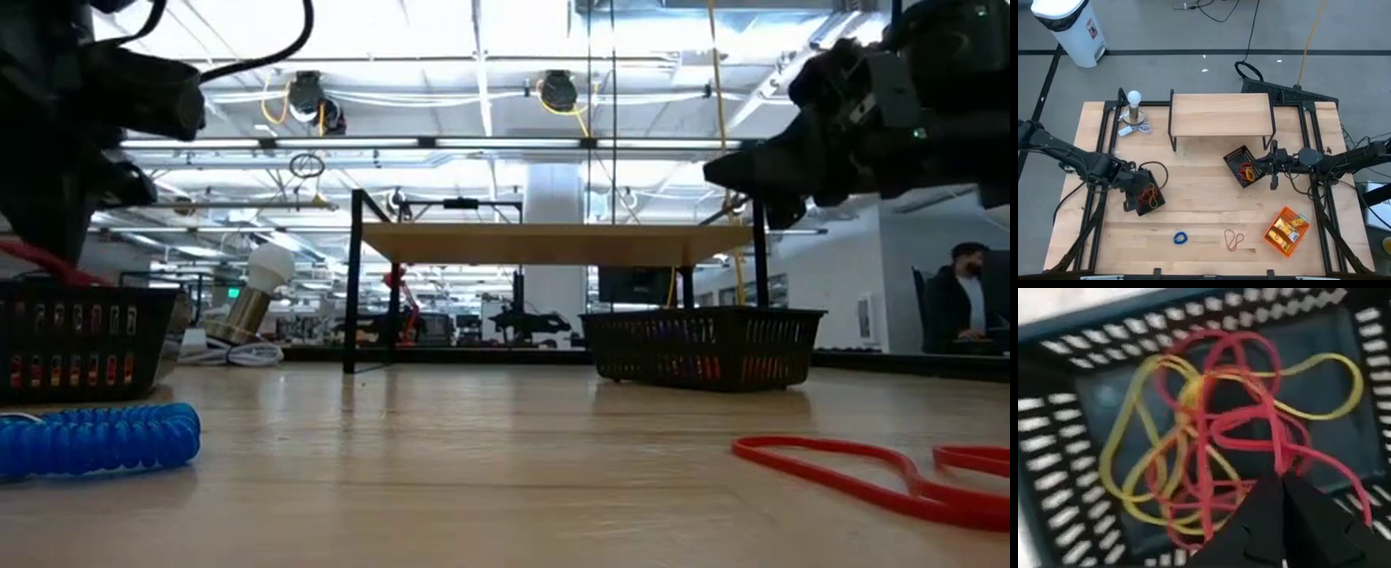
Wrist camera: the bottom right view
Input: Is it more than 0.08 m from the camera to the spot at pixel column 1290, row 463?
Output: yes
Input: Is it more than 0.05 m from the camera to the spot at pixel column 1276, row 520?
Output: yes
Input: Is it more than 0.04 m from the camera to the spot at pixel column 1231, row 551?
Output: yes
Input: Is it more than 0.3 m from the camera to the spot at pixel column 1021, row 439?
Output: no
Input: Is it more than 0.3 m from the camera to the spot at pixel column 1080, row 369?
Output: no
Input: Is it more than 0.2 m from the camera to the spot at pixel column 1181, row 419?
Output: no
